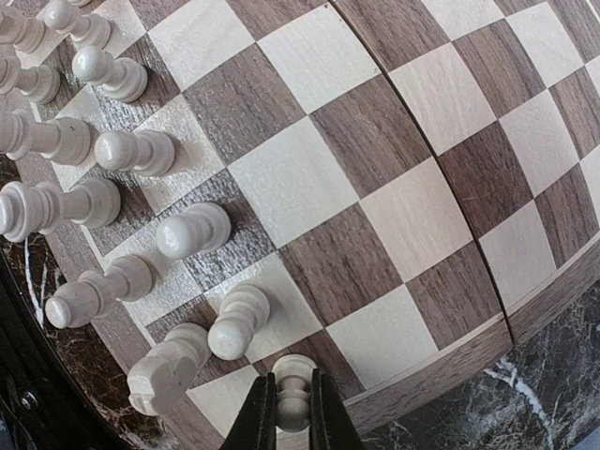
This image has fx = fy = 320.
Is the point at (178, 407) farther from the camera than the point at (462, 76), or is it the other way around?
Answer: The point at (178, 407)
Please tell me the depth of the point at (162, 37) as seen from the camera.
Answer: About 0.094 meters
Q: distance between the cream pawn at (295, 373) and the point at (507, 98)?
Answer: About 0.115 meters
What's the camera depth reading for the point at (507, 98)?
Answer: About 0.088 meters
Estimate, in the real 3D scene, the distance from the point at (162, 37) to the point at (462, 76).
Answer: About 0.104 meters
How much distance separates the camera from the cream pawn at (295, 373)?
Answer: About 0.091 meters
